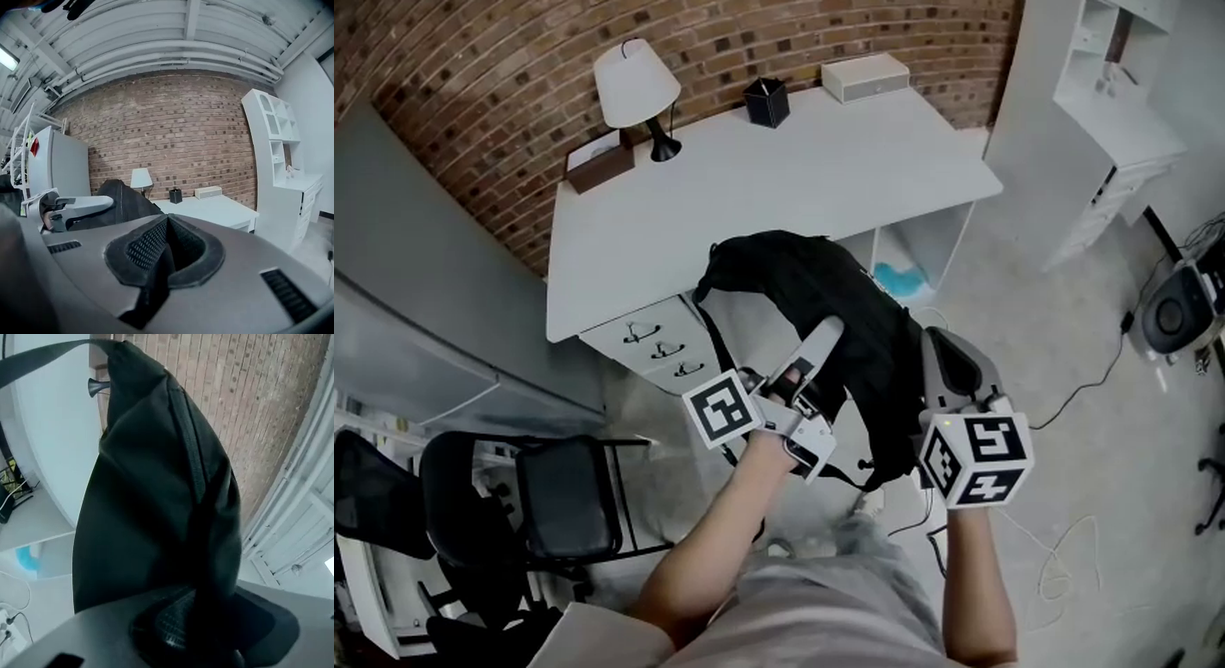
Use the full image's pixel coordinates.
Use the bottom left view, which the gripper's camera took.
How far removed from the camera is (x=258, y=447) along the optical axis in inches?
40.18

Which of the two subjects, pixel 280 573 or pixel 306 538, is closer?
pixel 306 538

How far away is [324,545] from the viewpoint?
0.838 m

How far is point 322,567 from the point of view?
2.674ft

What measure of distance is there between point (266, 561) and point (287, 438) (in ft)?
8.124

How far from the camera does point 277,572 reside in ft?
5.634

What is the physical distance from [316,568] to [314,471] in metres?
1.495

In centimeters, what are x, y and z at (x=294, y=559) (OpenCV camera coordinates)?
(206.6, 96.2, 135.1)

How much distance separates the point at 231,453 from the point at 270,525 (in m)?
1.376

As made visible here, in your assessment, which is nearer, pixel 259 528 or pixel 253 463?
pixel 253 463

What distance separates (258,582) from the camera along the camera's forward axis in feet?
6.375

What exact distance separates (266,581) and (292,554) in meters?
0.917

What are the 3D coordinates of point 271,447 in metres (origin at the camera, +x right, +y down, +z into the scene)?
(1.031, -0.608, 1.027)

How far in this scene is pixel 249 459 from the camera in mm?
1108

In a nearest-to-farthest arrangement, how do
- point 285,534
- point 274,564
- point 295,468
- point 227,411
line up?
point 227,411, point 295,468, point 285,534, point 274,564

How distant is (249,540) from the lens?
203.7 centimetres

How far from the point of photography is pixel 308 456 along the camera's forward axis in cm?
81.8

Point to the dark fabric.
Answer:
[165,487]
